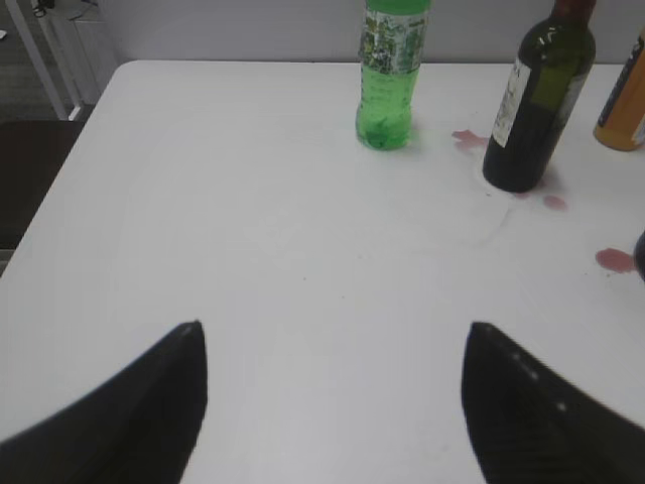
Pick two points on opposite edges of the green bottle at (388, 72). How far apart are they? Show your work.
Actual size ≈ 6.1 cm
Edge pixels: (361, 69), (417, 77)
Size in pixels = √((417 - 361)² + (77 - 69)²) = 57 px
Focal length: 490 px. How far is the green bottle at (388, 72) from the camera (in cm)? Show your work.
Distance from the camera = focal length × actual size / size in pixels = 490 × 6.1 / 57 = 52.4 cm
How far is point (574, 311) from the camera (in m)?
0.434
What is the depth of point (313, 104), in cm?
65.1
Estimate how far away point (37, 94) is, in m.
2.126
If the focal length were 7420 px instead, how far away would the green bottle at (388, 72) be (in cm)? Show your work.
Distance from the camera = focal length × actual size / size in pixels = 7420 × 6.1 / 57 = 794.1 cm
